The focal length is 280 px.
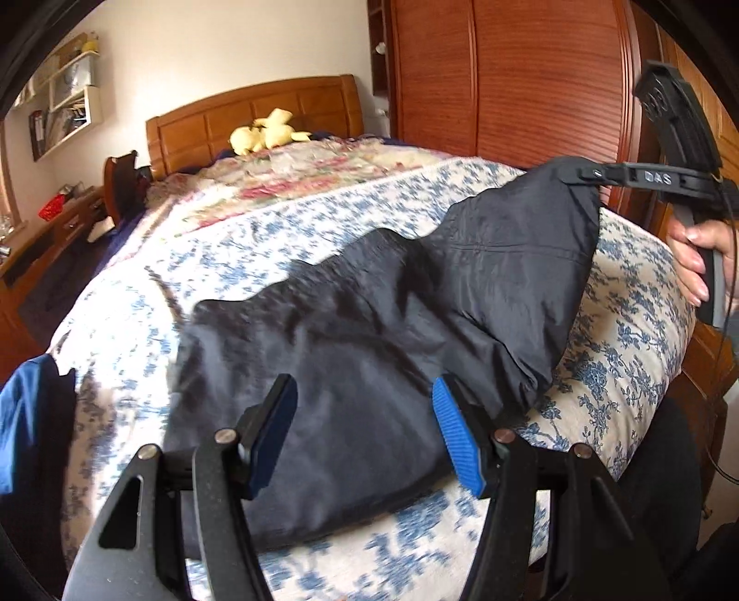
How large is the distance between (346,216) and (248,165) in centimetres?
100.7

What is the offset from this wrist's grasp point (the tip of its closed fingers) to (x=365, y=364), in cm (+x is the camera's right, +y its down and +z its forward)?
(-0.1, 1.4, 10.9)

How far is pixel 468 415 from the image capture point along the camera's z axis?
0.086 meters

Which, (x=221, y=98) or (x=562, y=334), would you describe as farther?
(x=221, y=98)

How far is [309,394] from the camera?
0.221m

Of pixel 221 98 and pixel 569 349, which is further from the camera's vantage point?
pixel 221 98

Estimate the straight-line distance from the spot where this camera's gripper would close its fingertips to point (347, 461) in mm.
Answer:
83

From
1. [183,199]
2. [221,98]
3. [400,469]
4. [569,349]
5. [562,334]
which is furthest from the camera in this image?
[221,98]

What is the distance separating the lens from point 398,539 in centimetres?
15.2

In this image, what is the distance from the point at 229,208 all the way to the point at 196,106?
4.038ft

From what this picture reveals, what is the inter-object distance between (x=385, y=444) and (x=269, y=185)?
1.068 metres

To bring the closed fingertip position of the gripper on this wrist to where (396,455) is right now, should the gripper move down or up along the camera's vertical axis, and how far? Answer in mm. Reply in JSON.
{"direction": "down", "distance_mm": 67}

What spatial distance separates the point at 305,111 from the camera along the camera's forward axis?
152.1 centimetres

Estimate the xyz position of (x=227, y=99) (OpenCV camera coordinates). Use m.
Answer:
(-0.893, -1.333, 1.285)

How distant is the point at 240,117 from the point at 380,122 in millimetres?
1058

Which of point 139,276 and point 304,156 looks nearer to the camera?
point 139,276

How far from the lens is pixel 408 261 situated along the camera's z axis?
358 millimetres

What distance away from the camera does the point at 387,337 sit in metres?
0.277

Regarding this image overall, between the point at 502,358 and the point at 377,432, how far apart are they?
0.404ft

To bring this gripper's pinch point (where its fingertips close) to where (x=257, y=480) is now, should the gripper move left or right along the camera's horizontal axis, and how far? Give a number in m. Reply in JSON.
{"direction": "left", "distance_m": 0.030}

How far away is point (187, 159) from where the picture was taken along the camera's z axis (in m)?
1.341

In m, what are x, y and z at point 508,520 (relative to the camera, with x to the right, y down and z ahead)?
(0.031, 0.047, 0.043)

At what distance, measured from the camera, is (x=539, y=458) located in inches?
2.60

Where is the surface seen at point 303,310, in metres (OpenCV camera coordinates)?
(-0.072, 0.004, 0.320)

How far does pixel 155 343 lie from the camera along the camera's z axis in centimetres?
33.8

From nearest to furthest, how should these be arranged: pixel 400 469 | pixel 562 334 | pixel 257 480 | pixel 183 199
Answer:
pixel 257 480 < pixel 400 469 < pixel 562 334 < pixel 183 199

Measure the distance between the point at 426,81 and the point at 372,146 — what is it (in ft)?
1.621
